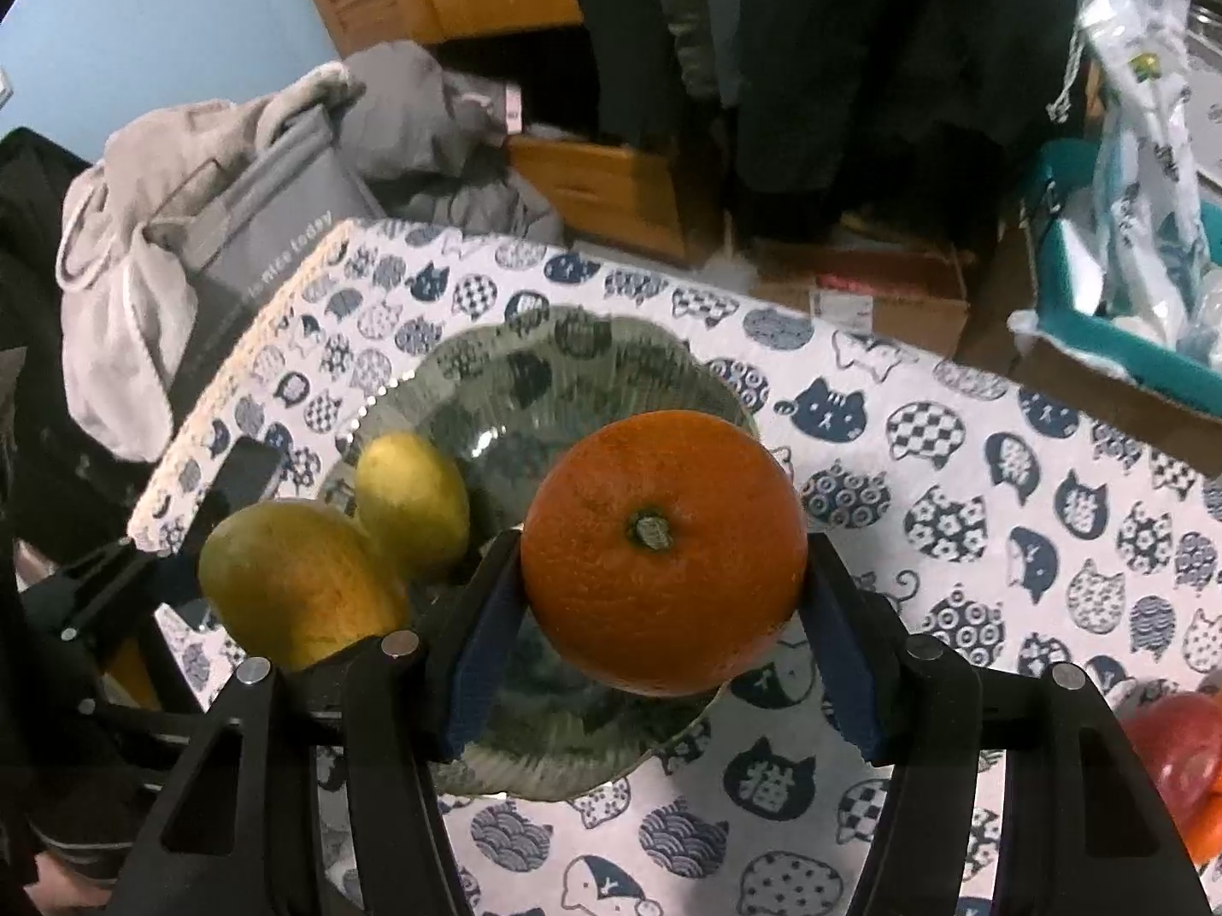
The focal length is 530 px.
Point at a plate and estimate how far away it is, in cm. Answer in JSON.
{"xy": [505, 399], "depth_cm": 31.6}
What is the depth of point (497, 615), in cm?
8.6
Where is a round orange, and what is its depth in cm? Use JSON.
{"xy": [666, 530], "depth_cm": 8.9}
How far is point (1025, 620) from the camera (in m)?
0.184
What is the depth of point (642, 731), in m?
0.168
